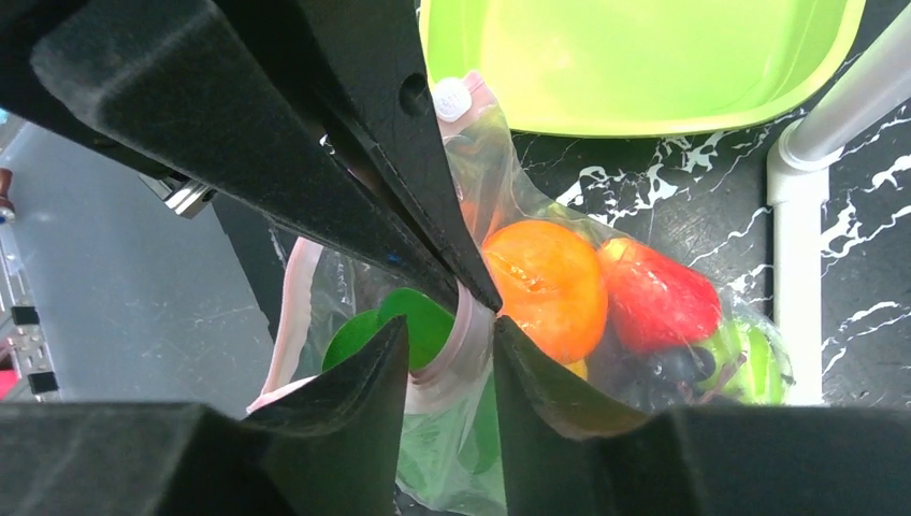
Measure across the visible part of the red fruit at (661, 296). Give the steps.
Real span ≈ 5.7 cm
Edge pixels: (653, 251), (672, 347)
Span in the image = √((672 − 653)² + (347 − 251)²) = 98 px
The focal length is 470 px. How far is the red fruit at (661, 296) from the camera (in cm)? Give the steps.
Distance = focal length × real span / span in the image = 470 × 5.7 / 98 = 27.3 cm
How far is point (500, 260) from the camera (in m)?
0.240
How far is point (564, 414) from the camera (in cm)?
7.1
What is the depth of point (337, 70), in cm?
7.9
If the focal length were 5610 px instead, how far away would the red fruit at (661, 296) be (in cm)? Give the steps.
Distance = focal length × real span / span in the image = 5610 × 5.7 / 98 = 326.3 cm
